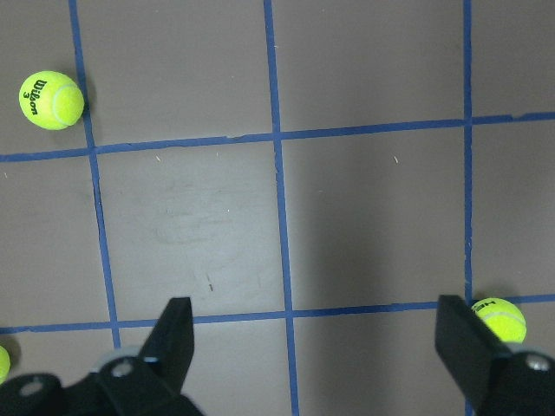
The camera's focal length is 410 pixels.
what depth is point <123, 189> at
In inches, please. About 21in.
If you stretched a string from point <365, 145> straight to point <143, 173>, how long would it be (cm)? ~29cm
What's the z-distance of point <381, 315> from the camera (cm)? Its depth is about 55cm.
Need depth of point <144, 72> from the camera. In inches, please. It's about 20in away.
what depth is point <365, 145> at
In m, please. About 0.52m from the camera.
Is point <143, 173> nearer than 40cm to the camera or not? no
